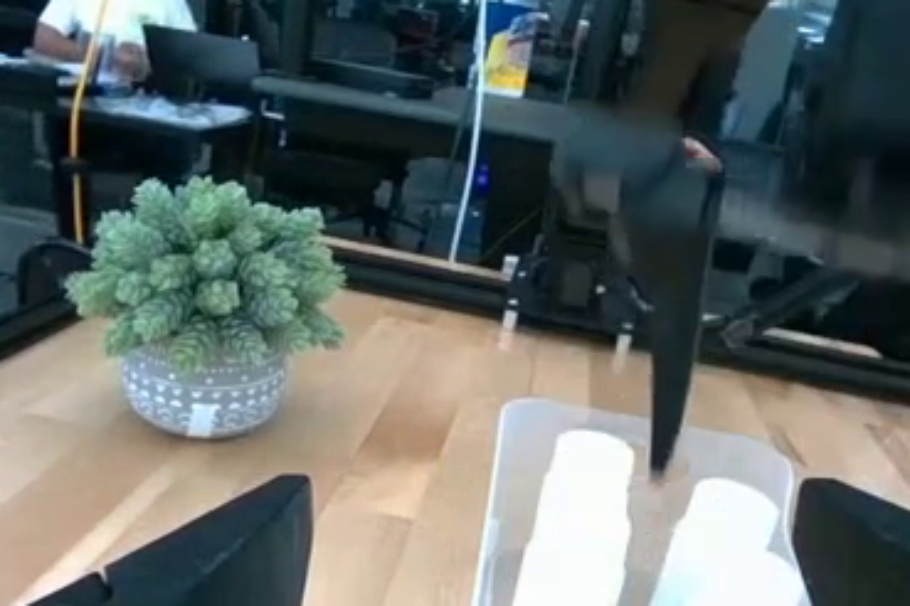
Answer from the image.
Given the gripper's current pointing direction, how far ahead of the fingertips is the basket at pixel column 509, row 454 (cm)? 26.6
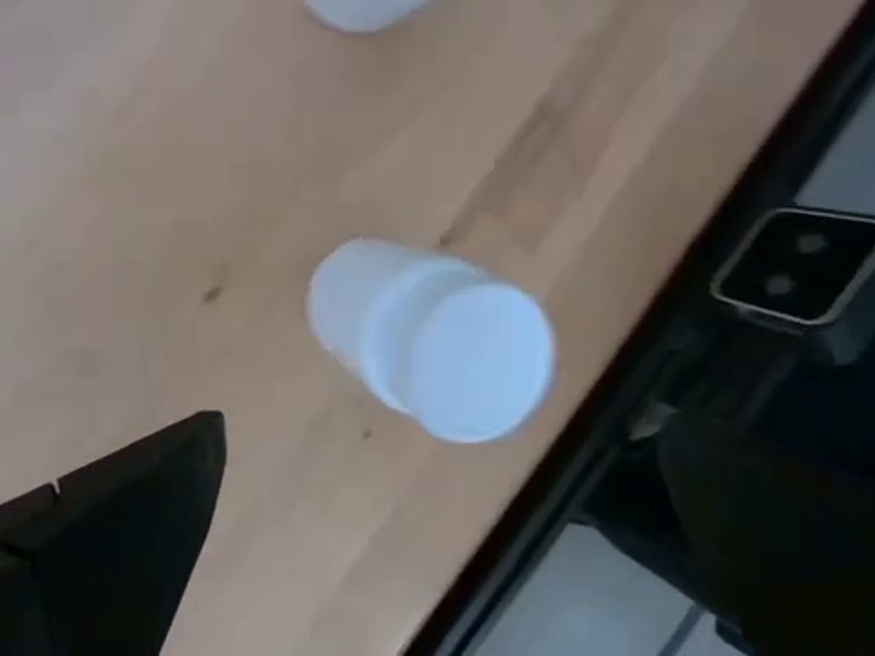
Given the gripper's current pointing direction, how far ahead of the fingertips is the bottle at pixel column 434, row 341 (cm)? 1.4
